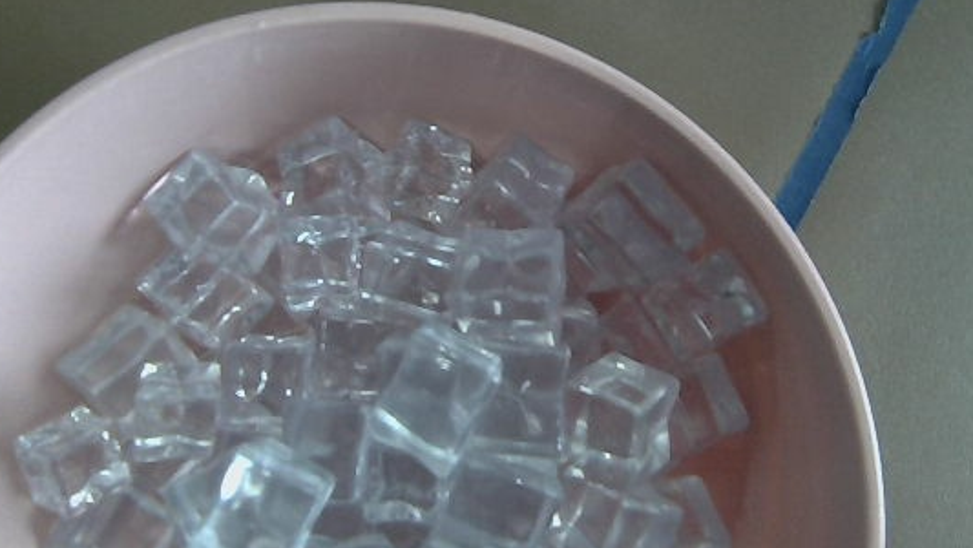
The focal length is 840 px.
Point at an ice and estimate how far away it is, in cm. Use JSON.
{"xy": [72, 463], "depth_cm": 20.4}
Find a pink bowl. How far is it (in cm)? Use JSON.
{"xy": [42, 249], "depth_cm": 19.0}
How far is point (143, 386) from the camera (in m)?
0.208
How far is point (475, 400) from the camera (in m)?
0.176
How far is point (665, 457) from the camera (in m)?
0.205
